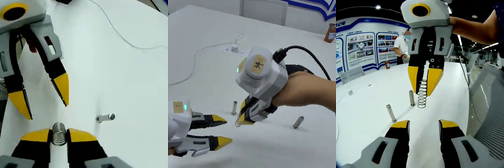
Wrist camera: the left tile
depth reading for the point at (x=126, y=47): 330 millimeters.
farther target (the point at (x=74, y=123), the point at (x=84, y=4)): The point at (x=84, y=4).
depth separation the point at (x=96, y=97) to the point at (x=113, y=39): 74 millimeters.
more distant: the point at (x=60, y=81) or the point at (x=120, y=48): The point at (x=120, y=48).
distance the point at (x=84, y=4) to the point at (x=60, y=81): 367 millimeters.
